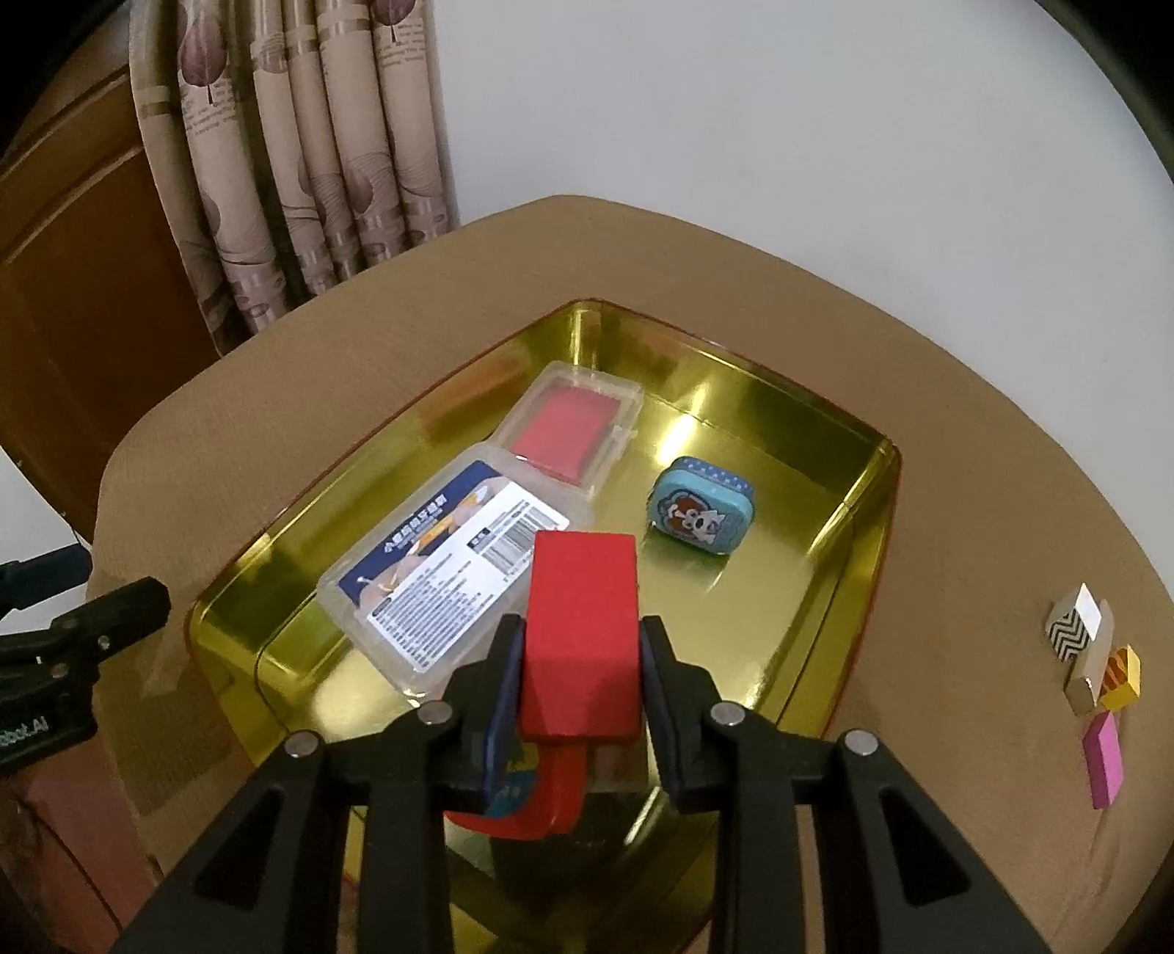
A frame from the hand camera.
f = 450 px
Question: Pushing it away from the image centre, which direction does the gold tray located at (772, 617) go: right or left?
Answer: right

Question: Should the photographer's focus distance for the red block located at (580, 664) be set nearer or farther compared with that for the red insert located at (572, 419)?
Answer: nearer

Question: Turn this picture through a full turn: is the gold tray located at (772, 617) then on the right or left of it?
Answer: right

